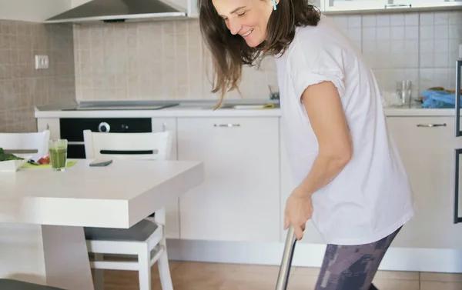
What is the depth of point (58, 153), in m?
2.480
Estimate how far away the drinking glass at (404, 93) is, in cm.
376.2
